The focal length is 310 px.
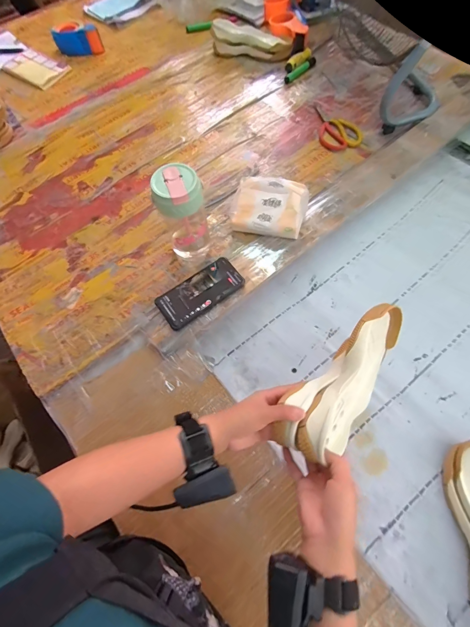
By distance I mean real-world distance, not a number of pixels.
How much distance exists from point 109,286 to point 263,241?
33.1 cm

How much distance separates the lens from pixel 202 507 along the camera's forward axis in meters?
0.48

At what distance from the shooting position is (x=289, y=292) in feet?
2.18

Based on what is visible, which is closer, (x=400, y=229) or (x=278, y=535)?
(x=278, y=535)

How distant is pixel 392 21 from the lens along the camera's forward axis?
924mm

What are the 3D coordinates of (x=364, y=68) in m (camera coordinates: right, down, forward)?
(0.371, -0.700, 0.881)

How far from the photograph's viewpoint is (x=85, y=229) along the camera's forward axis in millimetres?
699

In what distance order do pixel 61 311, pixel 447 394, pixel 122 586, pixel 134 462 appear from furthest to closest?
pixel 61 311 → pixel 447 394 → pixel 134 462 → pixel 122 586

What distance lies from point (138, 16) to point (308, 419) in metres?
1.44

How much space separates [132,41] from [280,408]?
49.28 inches

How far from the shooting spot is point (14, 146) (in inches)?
32.88

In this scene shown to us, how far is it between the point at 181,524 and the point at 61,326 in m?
0.41

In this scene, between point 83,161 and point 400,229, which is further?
point 83,161

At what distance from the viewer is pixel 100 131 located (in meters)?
0.83

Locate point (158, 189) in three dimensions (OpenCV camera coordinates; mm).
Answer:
(-123, -198, 492)

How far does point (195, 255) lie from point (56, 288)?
301mm

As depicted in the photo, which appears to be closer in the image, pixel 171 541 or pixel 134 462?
pixel 134 462

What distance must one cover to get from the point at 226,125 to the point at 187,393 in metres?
0.70

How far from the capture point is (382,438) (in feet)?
1.74

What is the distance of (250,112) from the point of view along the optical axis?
83.6 centimetres

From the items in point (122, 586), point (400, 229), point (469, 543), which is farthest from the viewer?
point (400, 229)

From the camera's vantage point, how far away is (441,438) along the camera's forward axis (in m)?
0.52

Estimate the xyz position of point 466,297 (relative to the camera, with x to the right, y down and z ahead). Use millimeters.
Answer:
(472, -32, 628)
